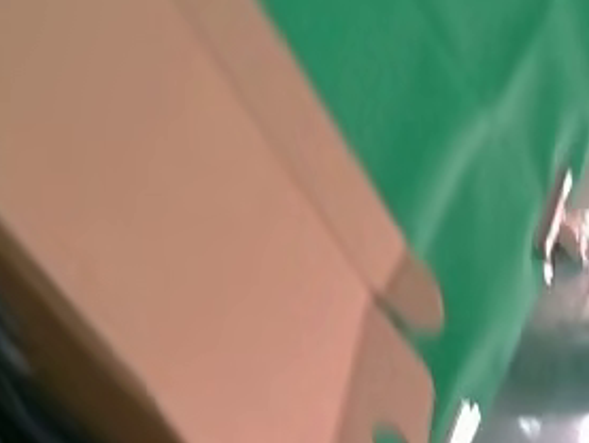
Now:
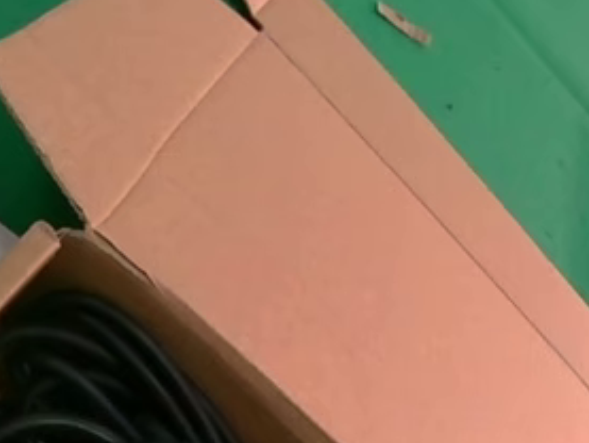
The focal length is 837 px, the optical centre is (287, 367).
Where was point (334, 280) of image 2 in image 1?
[78, 104]
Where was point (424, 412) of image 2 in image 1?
[148, 249]
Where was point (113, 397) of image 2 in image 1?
out of view
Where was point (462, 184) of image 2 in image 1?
[271, 61]
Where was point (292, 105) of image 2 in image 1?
out of view
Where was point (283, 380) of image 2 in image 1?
out of view
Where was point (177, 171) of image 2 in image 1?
out of view
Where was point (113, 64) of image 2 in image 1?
out of view
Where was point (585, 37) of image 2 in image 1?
out of view
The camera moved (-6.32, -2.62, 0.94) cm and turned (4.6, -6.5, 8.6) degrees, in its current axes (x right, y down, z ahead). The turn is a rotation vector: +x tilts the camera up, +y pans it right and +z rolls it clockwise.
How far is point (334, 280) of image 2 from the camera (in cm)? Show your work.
In image 1: (78, 104)
Lens distortion: small
With the camera's turn undone = (78, 104) rotated by (-4.6, 6.5, -8.6) degrees = (149, 207)
Shift in x = 149 - 334 = -185 px
Pixels from centre = 149 - 287 = -138 px
Depth = (focal length * move right - pixels from centre * move ahead) / shift = (837 * (-6.32) - (-138) * 0.94) / (-185) = (-5289.84 - (-129.72)) / (-185) = -5160.12 / (-185) = 27.9 cm
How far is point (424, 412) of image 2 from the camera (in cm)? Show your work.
In image 1: (148, 249)
Lens distortion: small
With the camera's turn undone = (148, 249) rotated by (-4.6, 6.5, -8.6) degrees = (234, 332)
Shift in x = 234 - 424 = -190 px
Pixels from centre = 234 - 287 = -53 px
Depth = (focal length * move right - pixels from centre * move ahead) / shift = (837 * (-6.32) - (-53) * 0.94) / (-190) = (-5289.84 - (-49.82)) / (-190) = -5240.02 / (-190) = 27.6 cm
